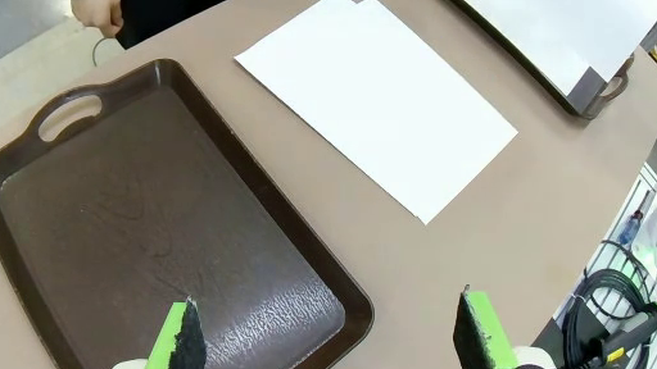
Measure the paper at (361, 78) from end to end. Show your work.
Real size ~ 32.2 cm
Edges: (294, 19), (473, 178)
Size in the image = sqrt((473 - 294)**2 + (178 - 19)**2) = 239 px
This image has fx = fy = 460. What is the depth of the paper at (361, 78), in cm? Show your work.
Distance = focal length * real size / size in the image = 460 * 32.2 / 239 = 62.0 cm
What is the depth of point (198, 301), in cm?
43.4
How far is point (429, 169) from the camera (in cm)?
55.5
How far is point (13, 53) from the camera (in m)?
1.493
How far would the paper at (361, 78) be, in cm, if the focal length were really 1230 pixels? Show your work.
Distance = focal length * real size / size in the image = 1230 * 32.2 / 239 = 165.7 cm
